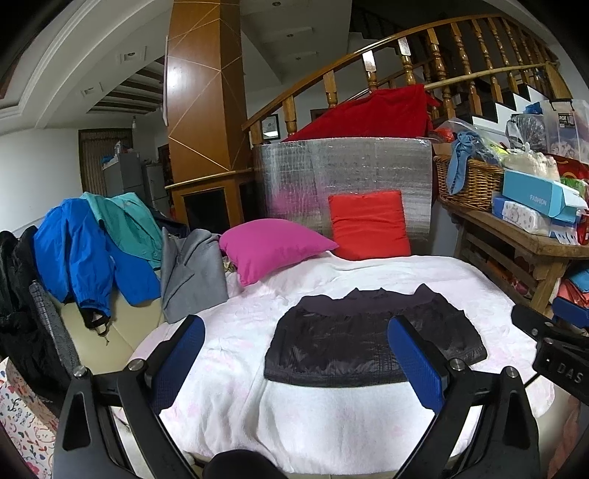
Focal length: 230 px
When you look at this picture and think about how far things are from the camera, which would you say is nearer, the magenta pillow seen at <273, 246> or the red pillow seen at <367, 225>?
the magenta pillow
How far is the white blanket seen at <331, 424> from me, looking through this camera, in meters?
approximately 0.341 m
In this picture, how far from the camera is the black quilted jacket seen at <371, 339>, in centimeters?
approximately 46.1 cm
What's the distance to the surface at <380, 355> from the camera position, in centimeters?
approximately 41.0 cm
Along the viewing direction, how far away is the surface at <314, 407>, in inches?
approximately 14.9 in
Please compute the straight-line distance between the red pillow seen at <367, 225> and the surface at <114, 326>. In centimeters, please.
approximately 115.4 cm
